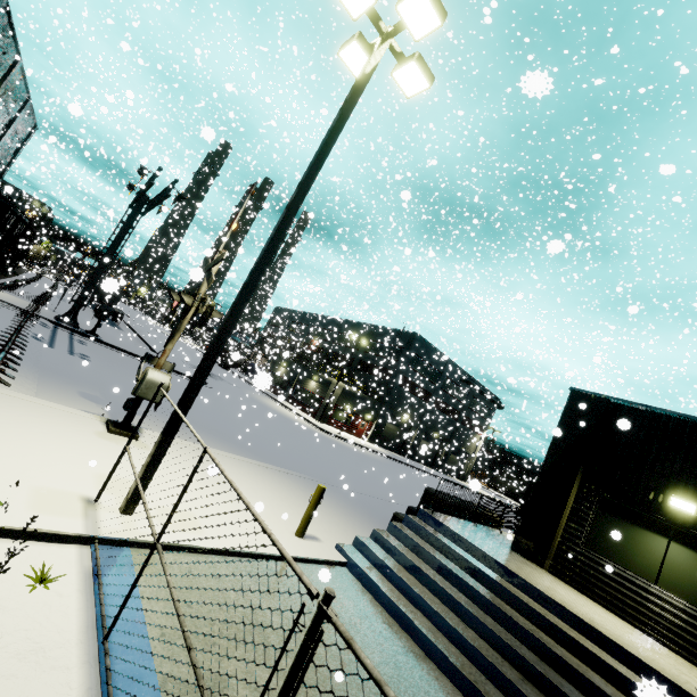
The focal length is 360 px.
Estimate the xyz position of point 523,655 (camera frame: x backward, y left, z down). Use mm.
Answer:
(-6082, -2913, 5116)

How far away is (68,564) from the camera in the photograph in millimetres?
4424

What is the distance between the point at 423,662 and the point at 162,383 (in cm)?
615

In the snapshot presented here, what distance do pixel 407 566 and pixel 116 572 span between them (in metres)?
5.76

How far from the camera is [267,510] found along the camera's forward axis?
28.1 ft

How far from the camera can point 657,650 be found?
7212 millimetres

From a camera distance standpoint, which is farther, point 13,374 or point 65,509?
point 13,374

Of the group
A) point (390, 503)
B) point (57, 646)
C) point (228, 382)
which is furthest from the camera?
point (228, 382)

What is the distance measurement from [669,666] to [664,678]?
3.03 ft

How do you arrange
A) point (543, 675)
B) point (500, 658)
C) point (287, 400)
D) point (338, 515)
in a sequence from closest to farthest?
point (543, 675) < point (500, 658) < point (338, 515) < point (287, 400)

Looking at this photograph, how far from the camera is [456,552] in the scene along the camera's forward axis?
331 inches

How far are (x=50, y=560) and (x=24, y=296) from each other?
2822cm

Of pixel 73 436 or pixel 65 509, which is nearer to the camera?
pixel 65 509

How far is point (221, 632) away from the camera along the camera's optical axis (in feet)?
14.7

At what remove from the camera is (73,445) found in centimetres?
711

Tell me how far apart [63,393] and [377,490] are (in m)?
14.3

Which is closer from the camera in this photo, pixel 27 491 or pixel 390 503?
pixel 27 491

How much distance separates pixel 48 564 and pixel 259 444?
12.0 m

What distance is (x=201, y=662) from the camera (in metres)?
3.96

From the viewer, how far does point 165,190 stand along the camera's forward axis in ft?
61.4

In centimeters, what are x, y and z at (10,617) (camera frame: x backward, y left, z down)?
(-346, 318, 254)

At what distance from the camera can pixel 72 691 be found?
311 centimetres

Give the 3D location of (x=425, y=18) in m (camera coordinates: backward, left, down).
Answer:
(-6.38, -1.36, -5.80)
